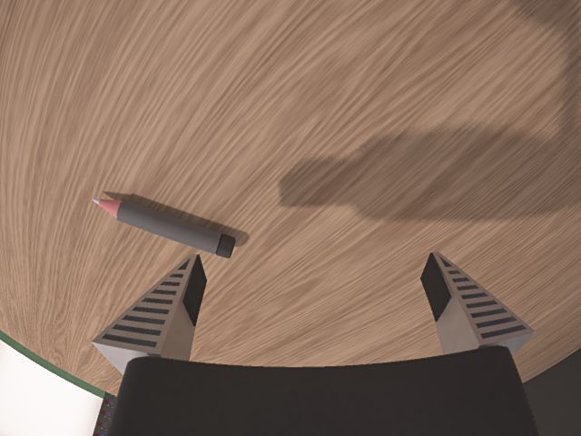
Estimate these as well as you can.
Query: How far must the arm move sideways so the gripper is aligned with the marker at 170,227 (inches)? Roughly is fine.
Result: Left by 3 inches
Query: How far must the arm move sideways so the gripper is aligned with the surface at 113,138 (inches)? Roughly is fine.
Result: Left by 5 inches
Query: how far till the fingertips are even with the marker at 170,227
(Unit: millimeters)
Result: 40 millimeters
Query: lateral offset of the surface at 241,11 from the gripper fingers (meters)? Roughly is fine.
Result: Left by 0.03 meters
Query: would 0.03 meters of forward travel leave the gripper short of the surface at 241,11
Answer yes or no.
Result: Yes
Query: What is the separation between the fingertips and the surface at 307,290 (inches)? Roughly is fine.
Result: 4 inches
